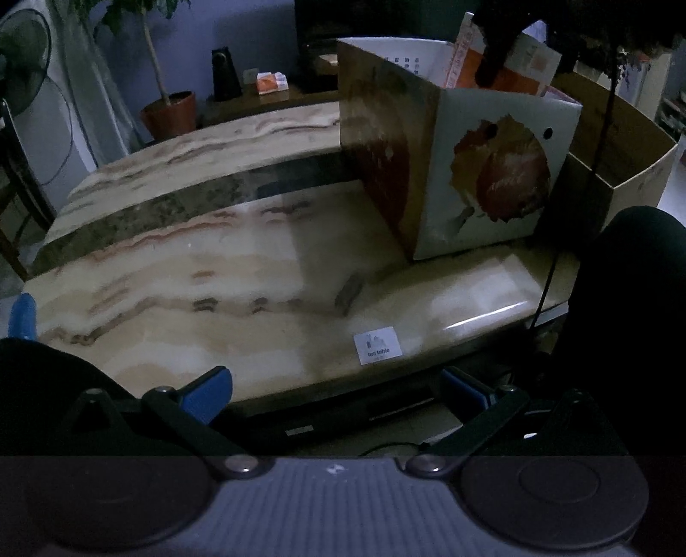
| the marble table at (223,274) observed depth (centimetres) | 38 |
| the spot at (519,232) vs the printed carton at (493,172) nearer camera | printed carton at (493,172) |
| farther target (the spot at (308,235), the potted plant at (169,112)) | potted plant at (169,112) |
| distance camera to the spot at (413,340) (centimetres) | 32 |
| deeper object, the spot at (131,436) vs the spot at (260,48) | spot at (260,48) |
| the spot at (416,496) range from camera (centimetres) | 5 |
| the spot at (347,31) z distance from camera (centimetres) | 104 |
